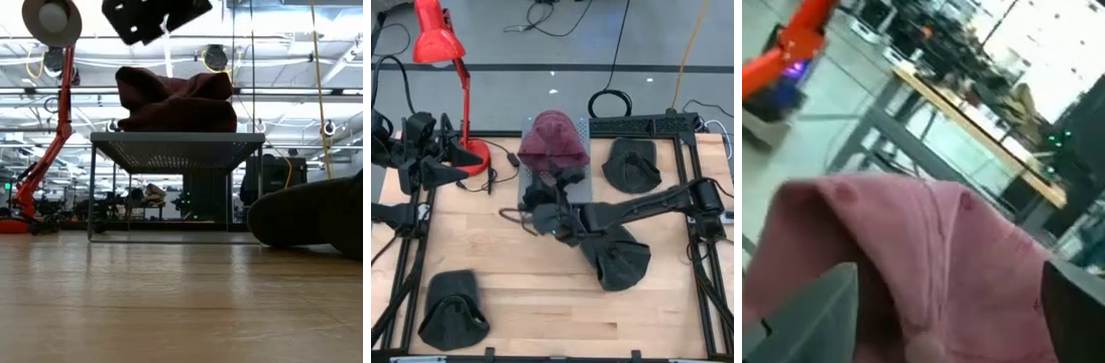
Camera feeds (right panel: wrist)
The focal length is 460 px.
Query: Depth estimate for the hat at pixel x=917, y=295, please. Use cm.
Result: ~17.7 cm
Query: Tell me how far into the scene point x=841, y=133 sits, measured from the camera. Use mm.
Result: ~3491 mm
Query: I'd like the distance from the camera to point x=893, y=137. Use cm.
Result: ~267.6 cm
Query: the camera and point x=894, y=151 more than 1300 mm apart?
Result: yes
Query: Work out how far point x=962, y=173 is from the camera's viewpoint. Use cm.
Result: ~270.0 cm
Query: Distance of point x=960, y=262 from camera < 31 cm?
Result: yes
